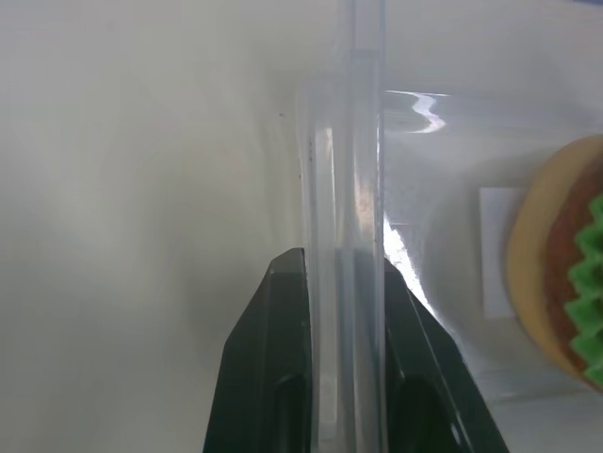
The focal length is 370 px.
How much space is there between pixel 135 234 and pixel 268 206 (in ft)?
0.146

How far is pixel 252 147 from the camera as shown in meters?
0.133

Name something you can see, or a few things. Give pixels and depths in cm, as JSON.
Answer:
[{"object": "burger", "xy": [565, 302], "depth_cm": 11.5}]

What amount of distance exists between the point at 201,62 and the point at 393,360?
4.80 inches

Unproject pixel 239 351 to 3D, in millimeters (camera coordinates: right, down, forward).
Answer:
(-11, 21, 63)

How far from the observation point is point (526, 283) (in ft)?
0.417

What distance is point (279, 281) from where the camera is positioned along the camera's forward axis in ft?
0.244

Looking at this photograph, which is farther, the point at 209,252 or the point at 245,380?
the point at 209,252

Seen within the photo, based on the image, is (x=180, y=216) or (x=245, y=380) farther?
(x=180, y=216)

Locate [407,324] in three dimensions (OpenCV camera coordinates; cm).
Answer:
(1.9, 1.8, 6.8)

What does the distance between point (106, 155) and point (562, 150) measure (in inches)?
6.37

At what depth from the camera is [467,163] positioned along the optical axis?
0.469 feet

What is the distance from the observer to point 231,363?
0.062 metres

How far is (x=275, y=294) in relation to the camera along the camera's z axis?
0.235ft

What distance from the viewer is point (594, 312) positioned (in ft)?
0.349

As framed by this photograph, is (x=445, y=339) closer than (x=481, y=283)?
Yes

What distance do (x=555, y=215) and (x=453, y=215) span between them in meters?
0.032

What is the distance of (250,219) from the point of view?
0.129 metres
